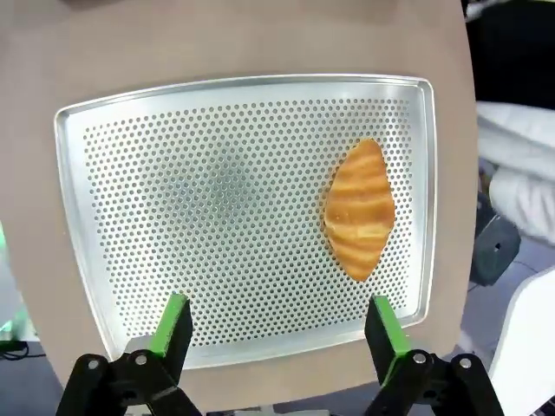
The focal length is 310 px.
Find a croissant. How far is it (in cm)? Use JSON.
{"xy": [360, 211], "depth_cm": 28.6}
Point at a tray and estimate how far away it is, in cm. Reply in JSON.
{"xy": [200, 199], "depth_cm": 30.2}
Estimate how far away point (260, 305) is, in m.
0.338
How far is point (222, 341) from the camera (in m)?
0.340
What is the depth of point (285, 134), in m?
0.303
